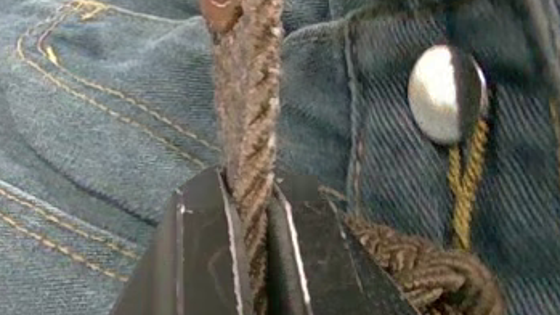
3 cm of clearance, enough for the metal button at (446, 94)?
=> Yes
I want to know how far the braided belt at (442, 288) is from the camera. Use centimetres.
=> 9.8
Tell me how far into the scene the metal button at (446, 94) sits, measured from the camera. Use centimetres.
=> 11.4
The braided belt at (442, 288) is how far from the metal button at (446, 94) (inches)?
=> 1.4
